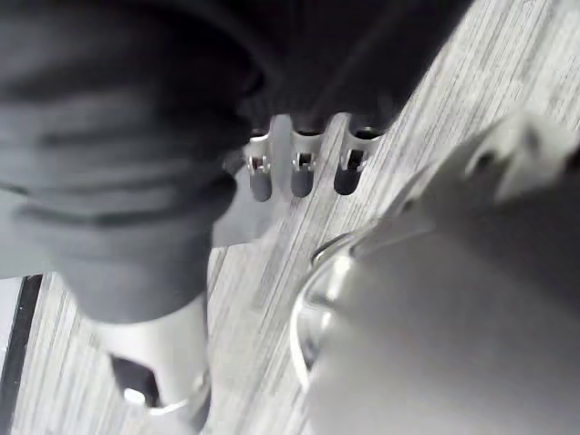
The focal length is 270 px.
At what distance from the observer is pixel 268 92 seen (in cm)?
7.2

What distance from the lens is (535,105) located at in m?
0.479

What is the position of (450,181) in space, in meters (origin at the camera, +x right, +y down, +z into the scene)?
(0.096, -0.022, 0.170)

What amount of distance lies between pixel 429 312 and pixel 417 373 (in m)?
0.028

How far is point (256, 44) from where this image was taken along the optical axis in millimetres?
58

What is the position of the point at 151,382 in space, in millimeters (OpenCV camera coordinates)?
(-35, 42, 67)

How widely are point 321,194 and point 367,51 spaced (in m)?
0.489

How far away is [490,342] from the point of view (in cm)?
10.8

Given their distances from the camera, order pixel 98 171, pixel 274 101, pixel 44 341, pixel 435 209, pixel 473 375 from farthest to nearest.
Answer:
1. pixel 44 341
2. pixel 435 209
3. pixel 473 375
4. pixel 274 101
5. pixel 98 171

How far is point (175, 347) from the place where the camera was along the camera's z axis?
0.227 ft

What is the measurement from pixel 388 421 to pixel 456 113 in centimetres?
52.0

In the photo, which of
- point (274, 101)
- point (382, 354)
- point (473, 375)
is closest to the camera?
point (274, 101)

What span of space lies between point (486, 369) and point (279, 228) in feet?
1.631

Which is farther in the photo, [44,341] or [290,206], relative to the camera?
[44,341]

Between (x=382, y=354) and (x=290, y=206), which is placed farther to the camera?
(x=290, y=206)

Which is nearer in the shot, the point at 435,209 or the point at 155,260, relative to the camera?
the point at 155,260

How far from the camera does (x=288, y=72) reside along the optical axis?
70 millimetres

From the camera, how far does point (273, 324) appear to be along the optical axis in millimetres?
610

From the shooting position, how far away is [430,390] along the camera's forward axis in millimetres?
114

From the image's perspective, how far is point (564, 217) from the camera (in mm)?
115

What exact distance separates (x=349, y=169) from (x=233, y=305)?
54.2 cm

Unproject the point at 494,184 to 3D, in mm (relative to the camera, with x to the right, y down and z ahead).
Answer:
(106, -17, 147)

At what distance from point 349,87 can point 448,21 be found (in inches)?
1.08
